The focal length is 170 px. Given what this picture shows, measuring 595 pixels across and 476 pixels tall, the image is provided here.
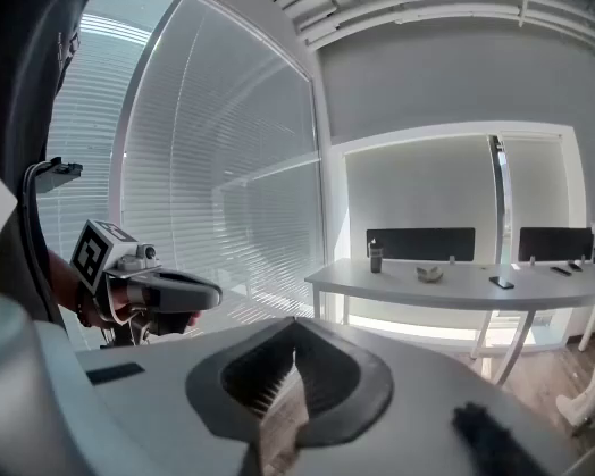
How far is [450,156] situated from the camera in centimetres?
101.3

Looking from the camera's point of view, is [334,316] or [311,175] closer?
[311,175]

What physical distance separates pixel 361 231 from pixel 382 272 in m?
0.56

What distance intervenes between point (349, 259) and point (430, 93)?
1.56 metres

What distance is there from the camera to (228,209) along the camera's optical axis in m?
0.69

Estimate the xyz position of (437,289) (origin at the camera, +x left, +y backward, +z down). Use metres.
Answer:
(-0.668, -0.672, 0.251)

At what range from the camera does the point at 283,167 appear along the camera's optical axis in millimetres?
952

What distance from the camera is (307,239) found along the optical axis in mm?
1143

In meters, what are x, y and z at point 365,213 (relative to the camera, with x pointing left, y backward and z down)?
(-0.608, -1.471, -0.222)

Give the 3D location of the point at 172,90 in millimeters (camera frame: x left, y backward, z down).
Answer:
(471, -423, -545)

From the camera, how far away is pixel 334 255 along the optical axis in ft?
4.73

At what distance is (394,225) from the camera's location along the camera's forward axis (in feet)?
4.40

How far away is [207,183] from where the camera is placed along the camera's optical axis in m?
0.60

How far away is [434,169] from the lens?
3.620 feet

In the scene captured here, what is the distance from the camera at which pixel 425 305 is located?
641 mm

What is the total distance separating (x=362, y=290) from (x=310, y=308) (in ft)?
1.59

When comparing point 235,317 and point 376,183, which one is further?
point 376,183

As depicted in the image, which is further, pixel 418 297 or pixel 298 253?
pixel 298 253

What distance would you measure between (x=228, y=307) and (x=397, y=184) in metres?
1.49

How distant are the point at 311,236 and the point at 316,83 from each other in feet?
4.57

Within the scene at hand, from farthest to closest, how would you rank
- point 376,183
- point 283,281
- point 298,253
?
point 376,183 → point 298,253 → point 283,281

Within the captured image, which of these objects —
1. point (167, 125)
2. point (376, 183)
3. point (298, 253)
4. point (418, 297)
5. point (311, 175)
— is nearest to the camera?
point (167, 125)

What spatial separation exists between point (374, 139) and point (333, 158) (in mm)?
391
